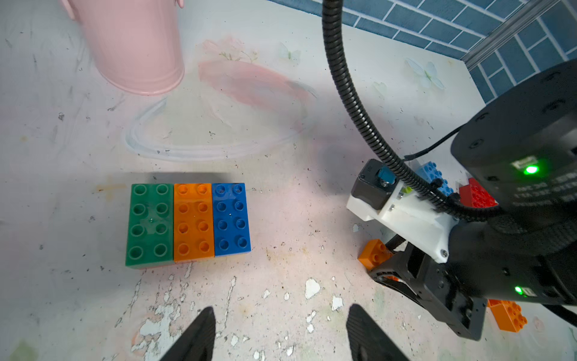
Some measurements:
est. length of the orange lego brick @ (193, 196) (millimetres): 63
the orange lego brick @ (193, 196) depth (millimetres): 184
